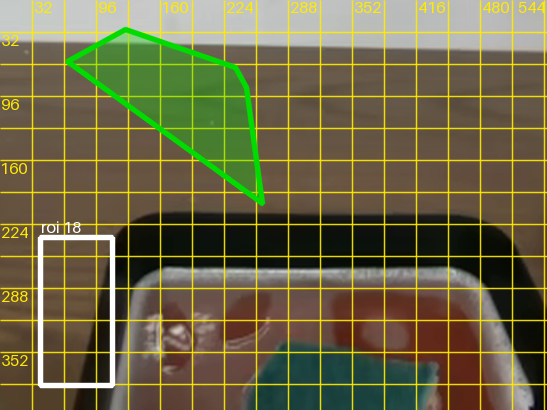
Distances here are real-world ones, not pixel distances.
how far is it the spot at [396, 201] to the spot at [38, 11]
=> Roughly 13.6in in a straight line.
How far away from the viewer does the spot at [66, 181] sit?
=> 16.4in, roughly.
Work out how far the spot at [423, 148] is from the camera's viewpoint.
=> That's 18.2in.
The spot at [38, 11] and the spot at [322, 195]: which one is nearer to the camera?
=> That's the spot at [322, 195].
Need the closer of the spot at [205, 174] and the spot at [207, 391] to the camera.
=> I'd say the spot at [207, 391].
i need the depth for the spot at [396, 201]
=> It's 16.3in away.
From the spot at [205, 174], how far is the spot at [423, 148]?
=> 5.9in
